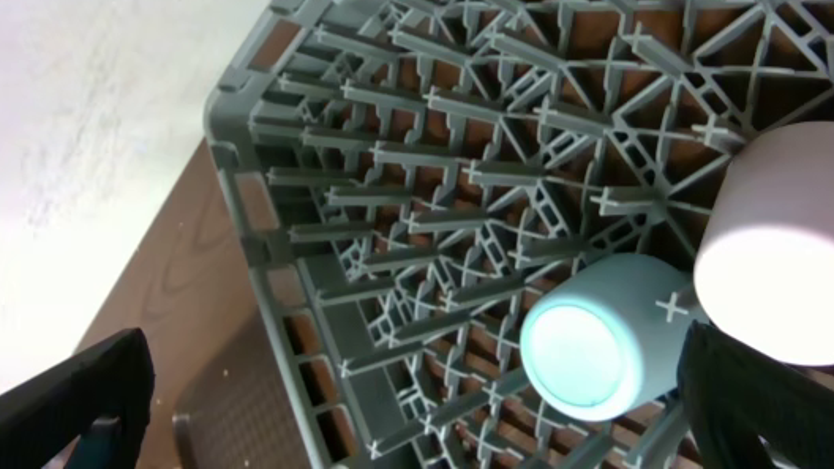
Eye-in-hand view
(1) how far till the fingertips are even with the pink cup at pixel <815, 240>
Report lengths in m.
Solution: Roughly 0.072 m.
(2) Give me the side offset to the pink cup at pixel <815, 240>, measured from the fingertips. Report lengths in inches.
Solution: Looks like 5.1 in right.
